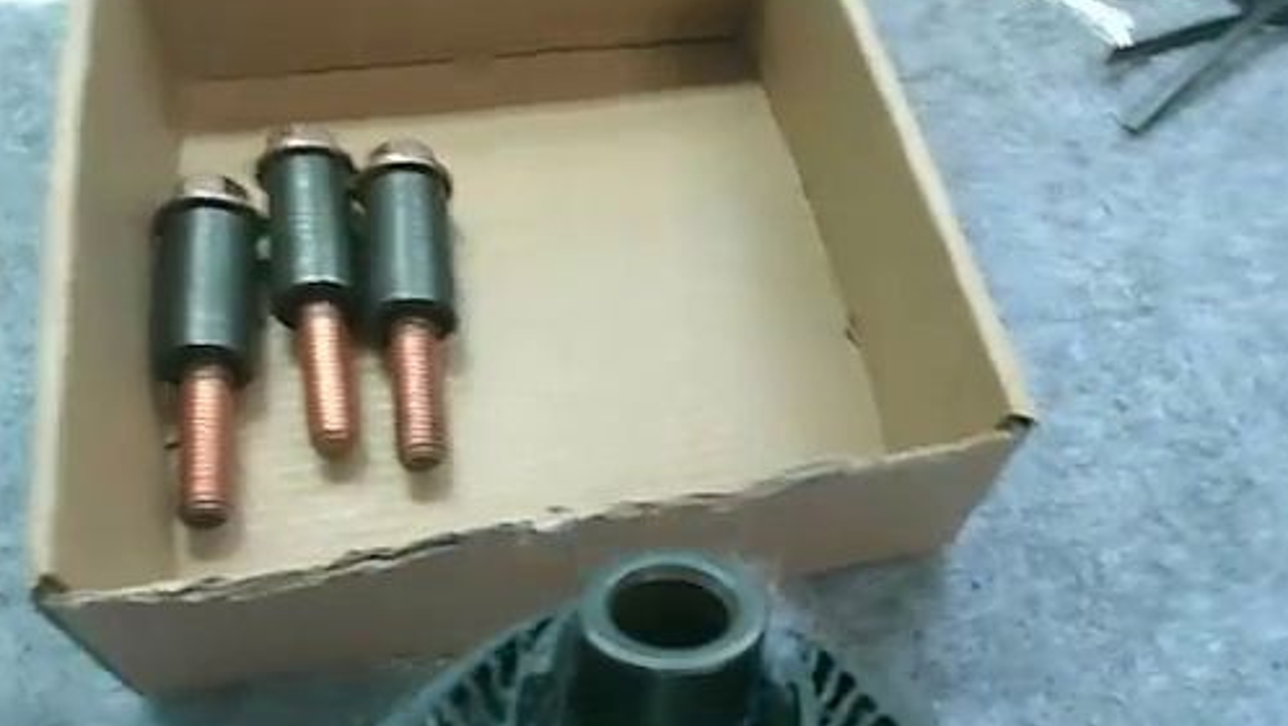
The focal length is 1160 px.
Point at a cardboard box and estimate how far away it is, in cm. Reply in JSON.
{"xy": [734, 343], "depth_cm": 25.3}
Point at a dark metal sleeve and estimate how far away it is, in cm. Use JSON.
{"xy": [669, 628], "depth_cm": 12.2}
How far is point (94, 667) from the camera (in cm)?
20.2
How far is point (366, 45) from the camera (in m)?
0.276
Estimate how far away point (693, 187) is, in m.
0.275
